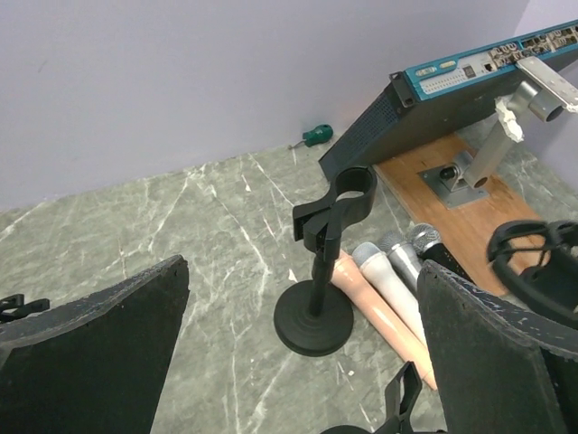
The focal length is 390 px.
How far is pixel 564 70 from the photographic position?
0.725 m

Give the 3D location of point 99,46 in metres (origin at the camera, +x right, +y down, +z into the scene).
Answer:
(-0.246, -0.223, 0.527)

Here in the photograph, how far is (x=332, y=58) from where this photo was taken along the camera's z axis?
0.676 meters

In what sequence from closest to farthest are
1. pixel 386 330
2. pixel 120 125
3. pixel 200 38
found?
pixel 386 330
pixel 200 38
pixel 120 125

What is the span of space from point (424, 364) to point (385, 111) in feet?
1.064

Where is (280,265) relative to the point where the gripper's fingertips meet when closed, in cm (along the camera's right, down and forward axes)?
(-1.7, 5.5, 44.9)

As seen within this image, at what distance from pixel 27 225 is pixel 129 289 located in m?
0.634

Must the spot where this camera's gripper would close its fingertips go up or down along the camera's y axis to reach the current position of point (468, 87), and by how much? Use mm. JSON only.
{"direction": "up", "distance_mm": 182}

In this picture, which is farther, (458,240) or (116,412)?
(458,240)

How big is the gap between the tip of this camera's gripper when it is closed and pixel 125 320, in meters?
0.066

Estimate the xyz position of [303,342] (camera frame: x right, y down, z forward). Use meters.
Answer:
(0.020, 0.162, 0.506)

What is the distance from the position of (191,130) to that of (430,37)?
0.480 m

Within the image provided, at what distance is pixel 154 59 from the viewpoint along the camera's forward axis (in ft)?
1.850

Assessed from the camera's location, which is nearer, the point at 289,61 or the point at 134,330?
the point at 134,330

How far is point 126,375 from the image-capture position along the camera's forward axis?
104mm

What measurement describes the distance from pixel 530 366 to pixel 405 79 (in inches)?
16.76

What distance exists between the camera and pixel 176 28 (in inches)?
21.43

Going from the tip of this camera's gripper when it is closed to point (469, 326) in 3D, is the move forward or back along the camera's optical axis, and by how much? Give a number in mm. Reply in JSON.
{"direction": "back", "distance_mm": 54}

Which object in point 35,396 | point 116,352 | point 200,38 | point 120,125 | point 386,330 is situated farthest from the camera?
point 120,125

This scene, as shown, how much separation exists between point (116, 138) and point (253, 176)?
0.749 feet

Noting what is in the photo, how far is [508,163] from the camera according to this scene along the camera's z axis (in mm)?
776

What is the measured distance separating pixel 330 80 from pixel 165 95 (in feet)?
0.950

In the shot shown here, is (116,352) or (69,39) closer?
(116,352)

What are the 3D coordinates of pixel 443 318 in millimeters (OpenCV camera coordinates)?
(47, 31, 115)

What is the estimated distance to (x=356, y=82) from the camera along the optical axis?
738mm

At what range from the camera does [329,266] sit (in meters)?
0.427

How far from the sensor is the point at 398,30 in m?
0.684
